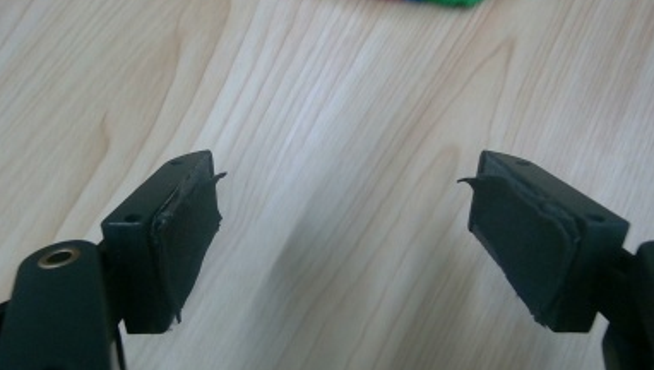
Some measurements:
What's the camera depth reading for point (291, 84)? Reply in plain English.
It's 15.1 centimetres away.
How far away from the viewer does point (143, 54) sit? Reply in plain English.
It's 16.7 centimetres away.
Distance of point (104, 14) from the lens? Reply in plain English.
17.9 centimetres or so.
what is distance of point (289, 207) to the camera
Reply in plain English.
Close to 13.4 centimetres.
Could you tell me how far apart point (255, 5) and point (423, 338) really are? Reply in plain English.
That's roughly 15.2 centimetres.
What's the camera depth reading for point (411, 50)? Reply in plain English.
The depth is 14.9 centimetres.
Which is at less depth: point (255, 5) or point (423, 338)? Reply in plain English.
Point (423, 338).
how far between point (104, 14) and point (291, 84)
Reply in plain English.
Close to 10.9 centimetres.
